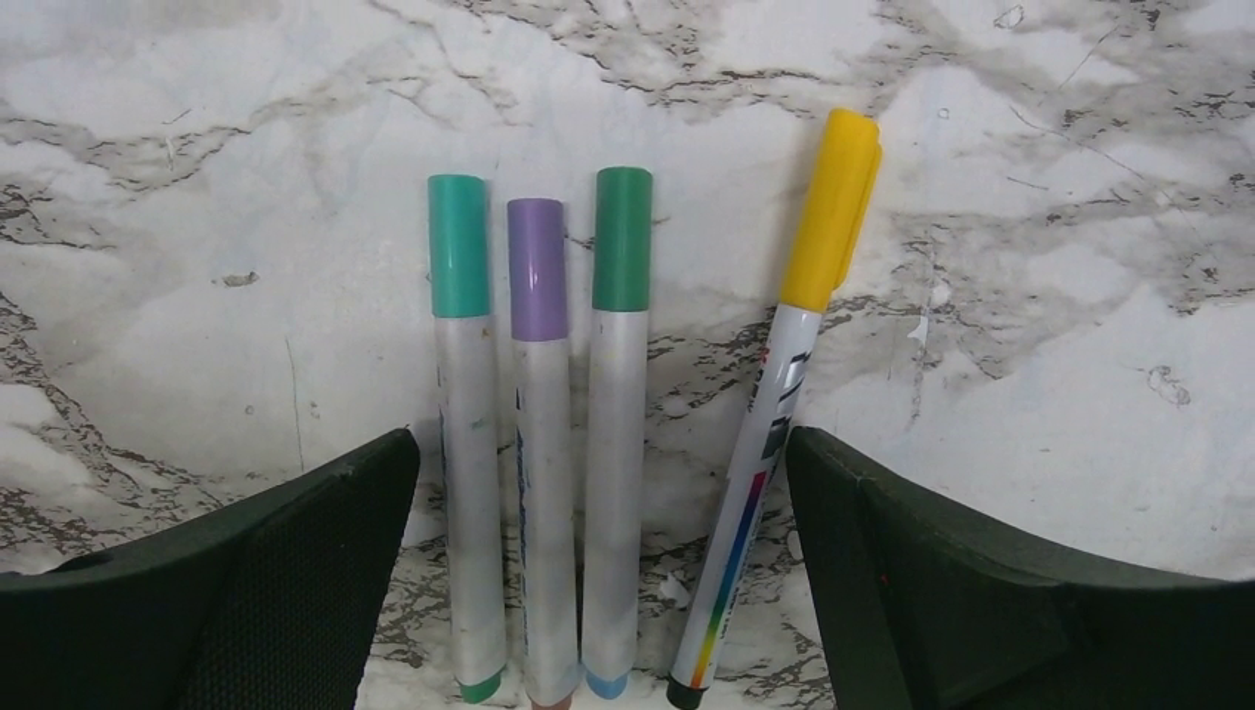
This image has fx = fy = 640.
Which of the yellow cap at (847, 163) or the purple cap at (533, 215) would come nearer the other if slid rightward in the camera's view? The purple cap.
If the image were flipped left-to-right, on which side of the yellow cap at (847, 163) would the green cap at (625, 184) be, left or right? Right.
